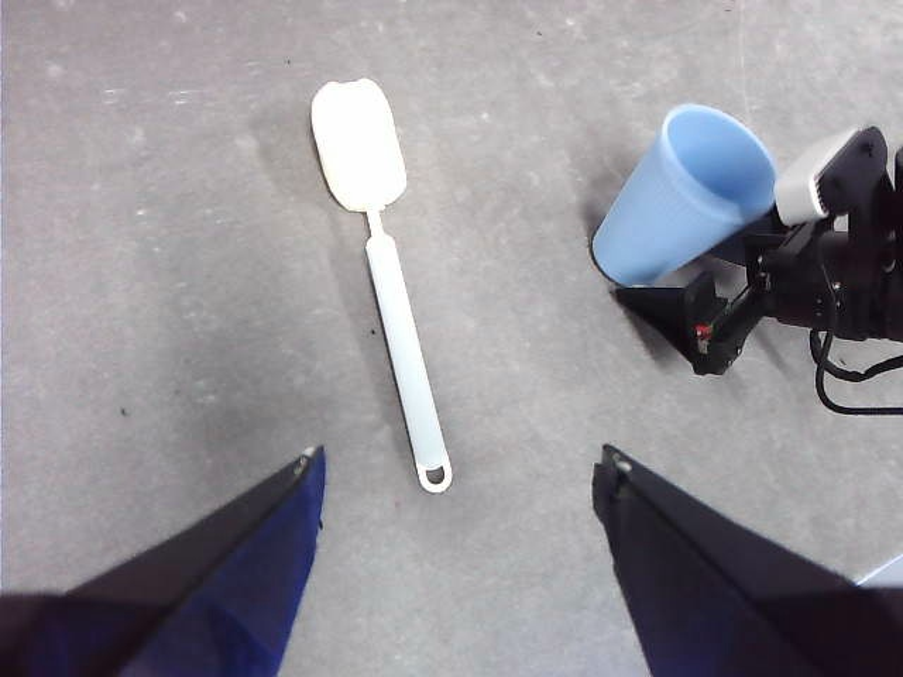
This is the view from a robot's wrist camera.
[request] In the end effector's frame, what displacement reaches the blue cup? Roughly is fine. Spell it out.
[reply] one hundred thirty-eight millimetres right, then eighteen millimetres up, then two hundred fifty-three millimetres forward
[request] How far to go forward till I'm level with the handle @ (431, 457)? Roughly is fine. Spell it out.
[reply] two hundred nine millimetres
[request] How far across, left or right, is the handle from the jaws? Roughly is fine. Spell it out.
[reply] eighteen millimetres left
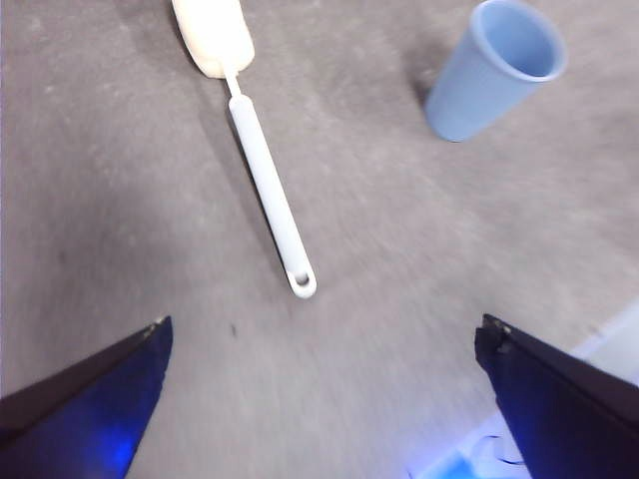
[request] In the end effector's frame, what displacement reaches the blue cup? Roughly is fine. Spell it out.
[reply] one hundred fifty-six millimetres right, then eighty-six millimetres up, then three hundred three millimetres forward
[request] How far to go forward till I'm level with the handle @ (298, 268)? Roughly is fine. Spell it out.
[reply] one hundred ninety-six millimetres
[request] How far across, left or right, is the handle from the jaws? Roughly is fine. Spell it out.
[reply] twenty-two millimetres left
